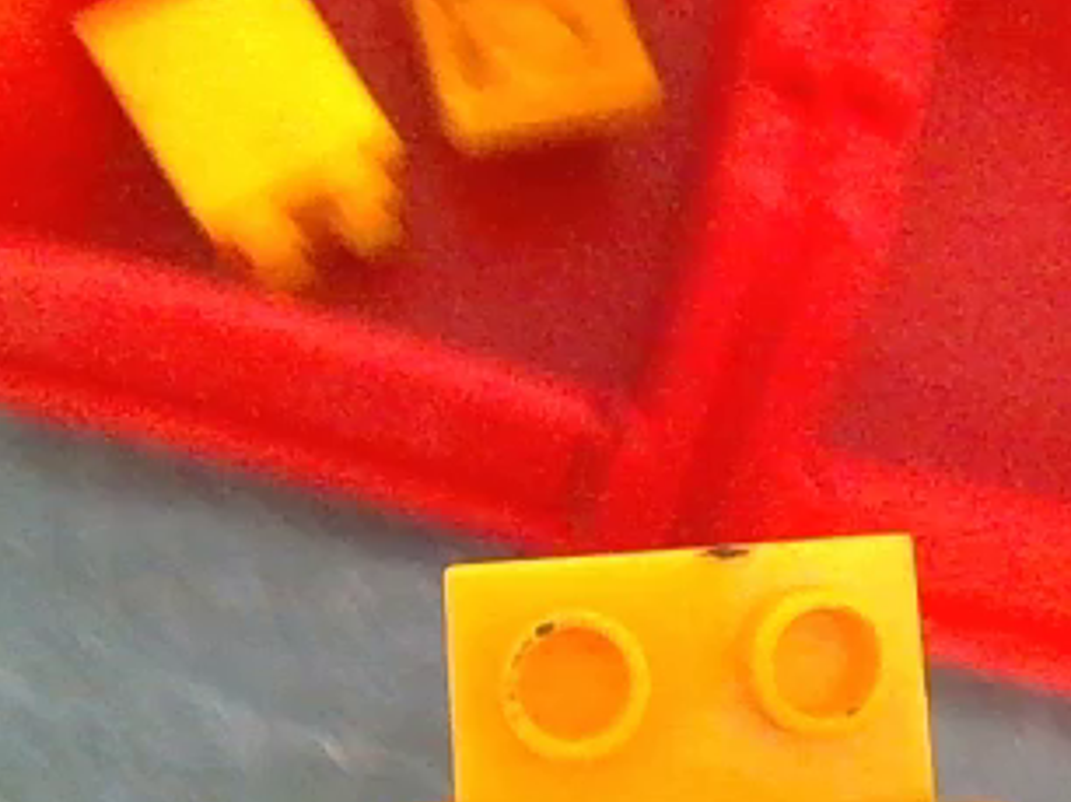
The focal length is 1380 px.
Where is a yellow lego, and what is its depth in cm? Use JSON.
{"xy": [537, 57], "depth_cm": 22.3}
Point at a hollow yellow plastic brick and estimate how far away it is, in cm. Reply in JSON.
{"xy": [694, 733], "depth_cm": 8.9}
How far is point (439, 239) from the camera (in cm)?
23.8
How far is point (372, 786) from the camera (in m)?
0.214
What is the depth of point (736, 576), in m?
0.091
